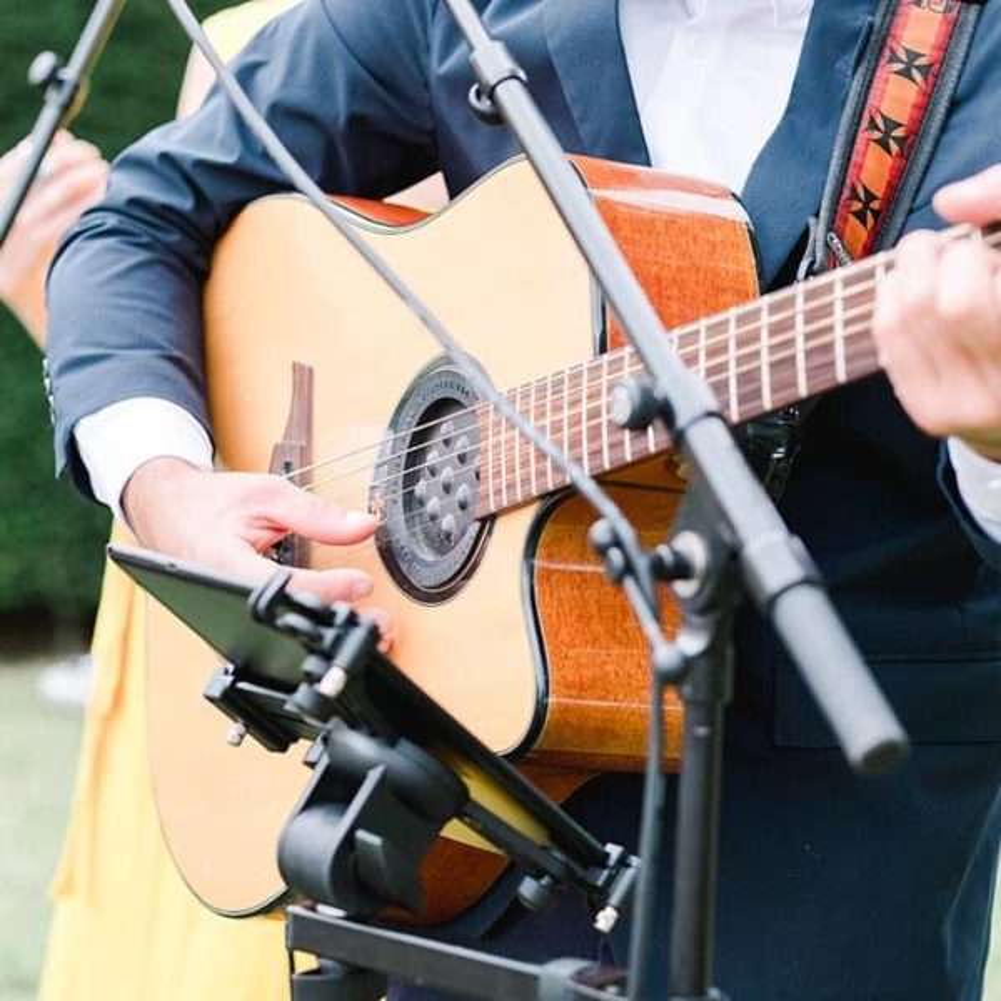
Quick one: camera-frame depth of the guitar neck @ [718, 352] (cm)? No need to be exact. 139
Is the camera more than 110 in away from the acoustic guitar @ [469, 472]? no
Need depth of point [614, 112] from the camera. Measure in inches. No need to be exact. 63
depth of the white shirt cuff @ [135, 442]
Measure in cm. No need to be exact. 176
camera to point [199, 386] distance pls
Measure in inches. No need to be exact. 73
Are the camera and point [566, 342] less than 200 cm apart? yes
